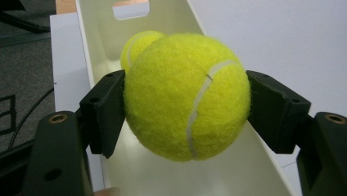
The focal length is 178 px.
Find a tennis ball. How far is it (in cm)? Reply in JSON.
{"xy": [187, 97], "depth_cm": 6.3}
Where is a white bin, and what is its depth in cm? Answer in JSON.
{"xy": [228, 171], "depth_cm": 15.9}
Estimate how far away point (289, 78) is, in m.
0.251
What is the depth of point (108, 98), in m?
0.075
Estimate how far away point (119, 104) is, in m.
0.086
